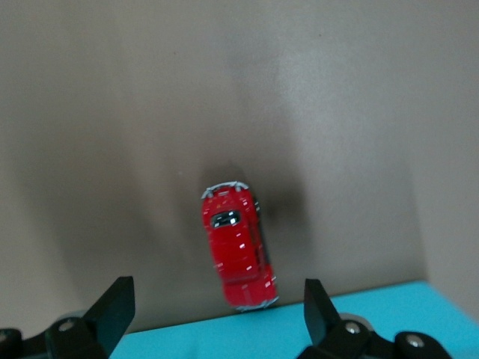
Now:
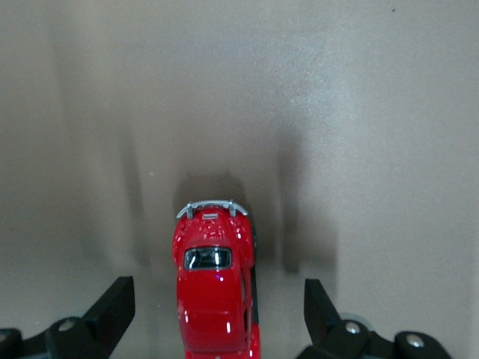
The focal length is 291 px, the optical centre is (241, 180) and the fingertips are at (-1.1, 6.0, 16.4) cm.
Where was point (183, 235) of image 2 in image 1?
[208, 210]
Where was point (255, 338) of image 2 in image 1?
[269, 273]
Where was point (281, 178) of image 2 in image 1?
[267, 160]
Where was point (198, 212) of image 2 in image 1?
[215, 192]
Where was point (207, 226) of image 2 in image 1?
[222, 200]
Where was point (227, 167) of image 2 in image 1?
[229, 159]
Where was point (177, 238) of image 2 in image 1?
[204, 212]
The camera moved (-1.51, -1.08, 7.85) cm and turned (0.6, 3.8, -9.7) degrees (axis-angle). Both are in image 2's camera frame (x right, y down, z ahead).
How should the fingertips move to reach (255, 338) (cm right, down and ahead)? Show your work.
Match in image 1: (269, 273)
Lens distortion: small
Without the rotation = (269, 273) rotated by (-0.6, -3.8, 9.7) degrees = (233, 278)
Shift in y = 278 - 338 = -60 px
Pixels from centre = 278 - 180 = 98 px
Depth = (focal length * move down - pixels from centre * move ahead) / shift = (291 * (-1.08) - 98 * 7.85) / (-60) = (-314.28 - 769.3) / (-60) = -1083.58 / (-60) = 18.1 cm
Right of the camera = (x - centre x) * depth / focal length = (255 - 241) * 18.1 / 291 = 0.9 cm
Down from the camera = (y - centre y) * depth / focal length = (338 - 180) * 18.1 / 291 = 9.8 cm
From the fingertips = (right, down, depth) - fingertips = (0.9, 9.8, 18.1) - (-1.1, 6.0, 16.4) = (2.0, 3.8, 1.7) cm
Would closing now pinch that exact spot? no
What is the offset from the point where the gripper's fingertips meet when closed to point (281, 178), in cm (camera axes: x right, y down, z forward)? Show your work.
Match in image 1: (267, 160)
Lens distortion: small
Without the rotation = (267, 160) rotated by (-0.6, -3.8, 9.7) degrees = (250, 166)
Shift in x = 250 - 281 = -31 px
Pixels from centre = 250 - 241 = 9 px
Depth = (focal length * move right - pixels from centre * move ahead) / shift = (291 * (-1.51) - 9 * 7.85) / (-31) = (-439.41 - 70.65) / (-31) = -510.06 / (-31) = 16.5 cm
Right of the camera = (x - centre x) * depth / focal length = (281 - 241) * 16.5 / 291 = 2.3 cm
Down from the camera = (y - centre y) * depth / focal length = (178 - 180) * 16.5 / 291 = -0.1 cm
From the fingertips = (right, down, depth) - fingertips = (2.3, -0.1, 16.5) - (-1.1, 6.0, 16.4) = (3.4, -6.1, 0.1) cm
Would closing now pinch that exact spot? no
